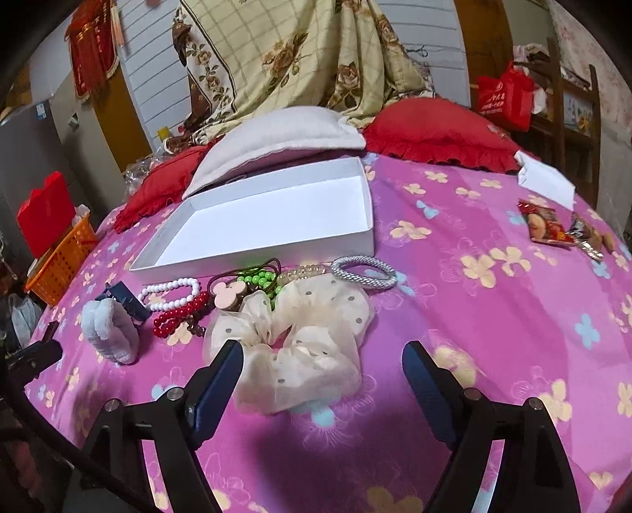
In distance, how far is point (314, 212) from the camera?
0.309m

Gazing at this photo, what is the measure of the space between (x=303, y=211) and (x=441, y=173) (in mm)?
230

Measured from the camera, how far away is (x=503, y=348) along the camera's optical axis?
0.440ft

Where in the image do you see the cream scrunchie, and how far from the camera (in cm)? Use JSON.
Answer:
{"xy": [292, 347], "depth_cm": 14.6}

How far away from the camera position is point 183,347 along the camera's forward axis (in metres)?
0.202

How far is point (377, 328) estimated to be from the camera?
0.576ft

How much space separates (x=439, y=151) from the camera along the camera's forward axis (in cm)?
35.2

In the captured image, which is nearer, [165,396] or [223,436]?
[165,396]

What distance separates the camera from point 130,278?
0.324 meters

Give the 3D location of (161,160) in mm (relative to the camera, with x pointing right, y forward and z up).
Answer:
(-701, 823, 537)

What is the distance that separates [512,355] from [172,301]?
1.115 feet

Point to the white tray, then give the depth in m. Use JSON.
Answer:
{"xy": [253, 221], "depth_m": 0.328}

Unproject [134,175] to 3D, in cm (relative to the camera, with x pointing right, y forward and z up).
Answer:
(-77.9, 74.1, 44.8)

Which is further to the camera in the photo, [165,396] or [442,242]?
[442,242]

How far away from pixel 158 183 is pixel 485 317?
0.738 m

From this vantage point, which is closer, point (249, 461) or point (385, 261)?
point (249, 461)

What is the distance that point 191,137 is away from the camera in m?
0.837

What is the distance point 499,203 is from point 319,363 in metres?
0.309

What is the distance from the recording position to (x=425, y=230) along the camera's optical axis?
0.777 feet
